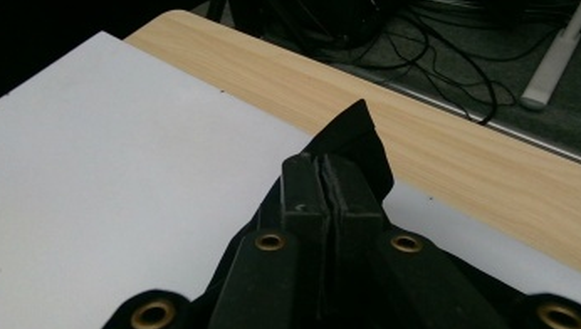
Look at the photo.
Query: How far away does the spot at (434,61) sit from the point where this was shot?
Result: Close to 1314 mm.
Query: Distance of the spot at (192,203) from the lens?
Result: Close to 265 mm.
Query: I'd like the distance from the camera to the spot at (52,135).
Result: It's about 327 mm away.
Query: the camera and the spot at (425,141) more than 600 mm apart?
Result: no
